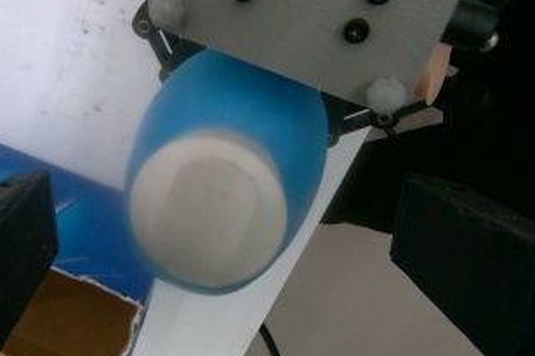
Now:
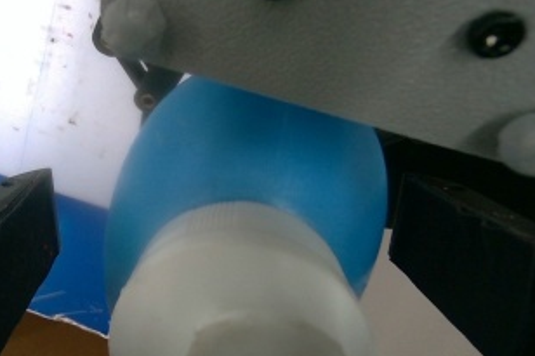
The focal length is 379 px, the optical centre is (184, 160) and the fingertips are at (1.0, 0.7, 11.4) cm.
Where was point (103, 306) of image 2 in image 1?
[122, 273]
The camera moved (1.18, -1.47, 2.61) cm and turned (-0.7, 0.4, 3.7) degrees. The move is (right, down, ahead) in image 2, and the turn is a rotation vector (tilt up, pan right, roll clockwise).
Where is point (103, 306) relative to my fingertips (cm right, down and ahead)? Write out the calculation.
Match in image 1: (122, 273)
Lens distortion: small
With the camera's turn undone = (122, 273) rotated by (0.7, -0.4, -3.7) degrees = (127, 272)
Parallax in y = 272 - 306 = -34 px
Pixels from centre = 272 - 160 = 112 px
Depth = (focal length * move down - pixels from centre * move ahead) / parallax = (379 * (-1.47) - 112 * 2.61) / (-34) = (-557.13 - 292.32) / (-34) = -849.45 / (-34) = 25.0 cm
Right of the camera = (x - centre x) * depth / focal length = (103 - 184) * 25.0 / 379 = -5.3 cm
Down from the camera = (y - centre y) * depth / focal length = (306 - 160) * 25.0 / 379 = 9.6 cm
Offset = (right, down, depth) - fingertips = (-5.3, 9.6, 25.0) - (1.0, 0.7, 11.4) = (-6.3, 8.9, 13.6) cm
Would the fingertips close on that exact spot? no
